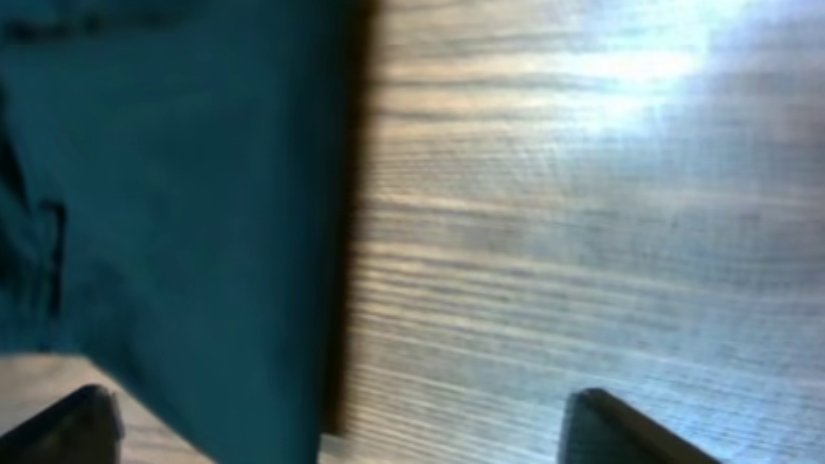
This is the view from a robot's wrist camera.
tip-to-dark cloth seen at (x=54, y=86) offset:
Left by 12.4 centimetres, up by 0.8 centimetres, forward by 18.3 centimetres.
